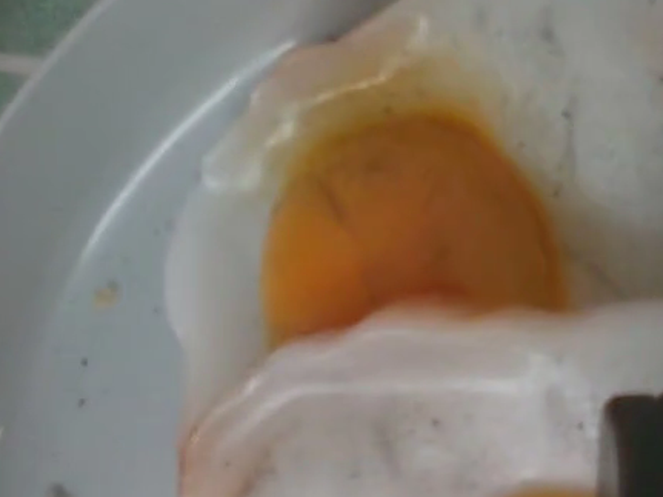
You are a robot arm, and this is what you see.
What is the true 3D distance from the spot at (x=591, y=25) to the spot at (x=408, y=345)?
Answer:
about 1.6 inches
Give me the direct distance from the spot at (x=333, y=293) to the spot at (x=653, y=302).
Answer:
about 1.5 inches
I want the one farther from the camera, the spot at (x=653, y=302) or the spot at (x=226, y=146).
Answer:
the spot at (x=226, y=146)
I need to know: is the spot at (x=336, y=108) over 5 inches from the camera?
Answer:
yep
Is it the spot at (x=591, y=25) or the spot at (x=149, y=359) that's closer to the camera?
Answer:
the spot at (x=591, y=25)
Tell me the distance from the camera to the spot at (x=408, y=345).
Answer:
about 5.9 inches
